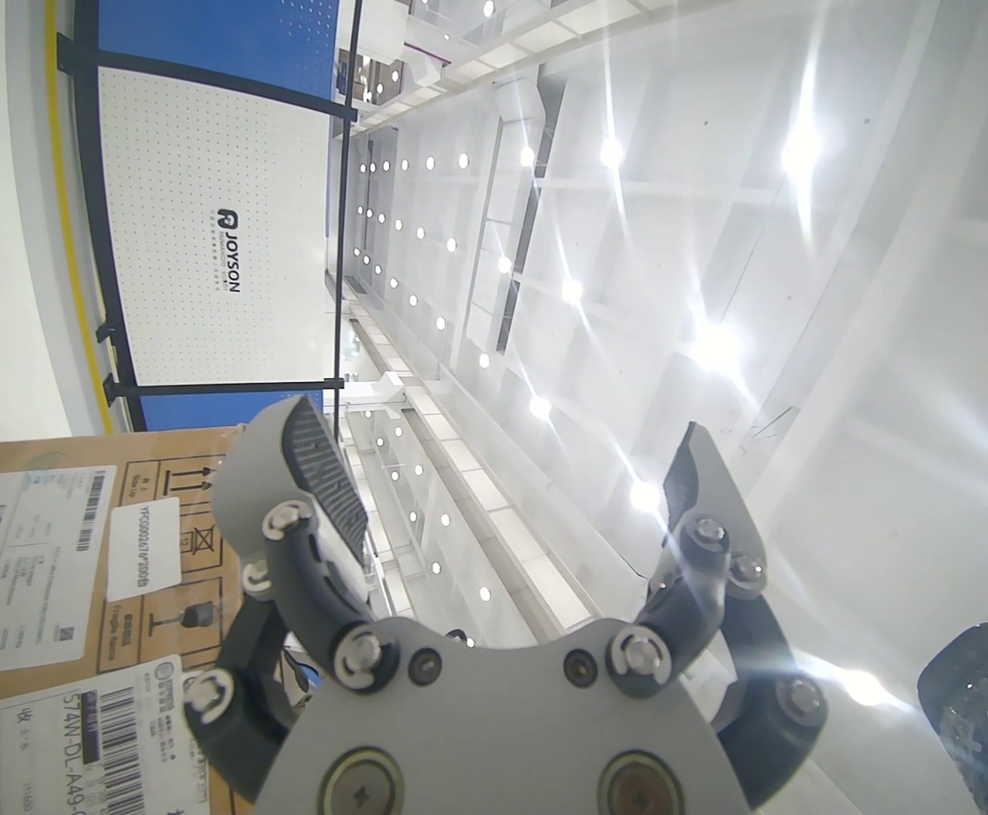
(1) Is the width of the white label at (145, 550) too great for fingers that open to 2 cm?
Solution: Yes
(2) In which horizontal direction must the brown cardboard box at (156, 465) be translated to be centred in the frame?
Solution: right
